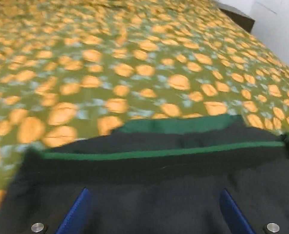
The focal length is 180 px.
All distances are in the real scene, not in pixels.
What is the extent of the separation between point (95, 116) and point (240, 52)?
20.54 inches

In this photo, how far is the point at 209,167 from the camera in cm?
20.8

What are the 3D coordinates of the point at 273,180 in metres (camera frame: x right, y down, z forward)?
(0.174, 0.080, 0.193)

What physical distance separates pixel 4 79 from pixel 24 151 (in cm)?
23.4

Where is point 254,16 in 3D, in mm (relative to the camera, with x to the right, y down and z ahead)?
(1087, -1072, 1435)

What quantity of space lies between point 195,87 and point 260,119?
157mm

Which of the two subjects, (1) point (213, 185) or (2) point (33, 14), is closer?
(1) point (213, 185)

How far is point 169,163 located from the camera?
0.697ft

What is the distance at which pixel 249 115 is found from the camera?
13.46 inches

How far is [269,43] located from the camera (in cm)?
131.3

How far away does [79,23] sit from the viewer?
23.60 inches

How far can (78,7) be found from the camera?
29.00 inches

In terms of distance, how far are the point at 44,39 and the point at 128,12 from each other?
41.3cm

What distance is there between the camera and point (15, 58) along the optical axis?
0.40 m

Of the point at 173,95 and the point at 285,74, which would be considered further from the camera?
the point at 285,74

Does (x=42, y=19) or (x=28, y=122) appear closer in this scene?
(x=28, y=122)

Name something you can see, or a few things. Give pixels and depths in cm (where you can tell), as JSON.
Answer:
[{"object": "floral bedspread", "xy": [95, 61], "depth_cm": 39.2}, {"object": "black jacket", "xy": [161, 198]}]

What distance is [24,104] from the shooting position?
0.949 ft
